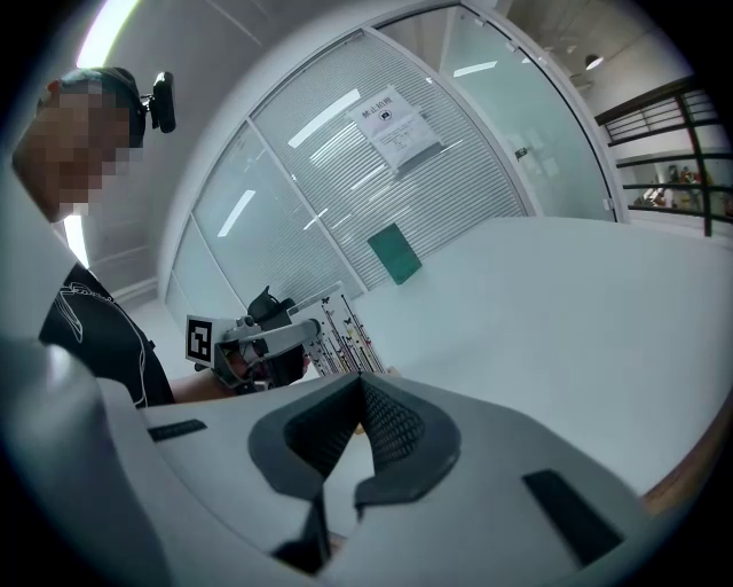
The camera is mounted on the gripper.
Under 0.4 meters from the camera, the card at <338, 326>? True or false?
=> true
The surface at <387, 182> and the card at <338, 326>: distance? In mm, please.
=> 934 millimeters
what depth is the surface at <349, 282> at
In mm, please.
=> 1125 millimeters
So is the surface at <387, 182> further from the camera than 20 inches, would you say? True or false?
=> true
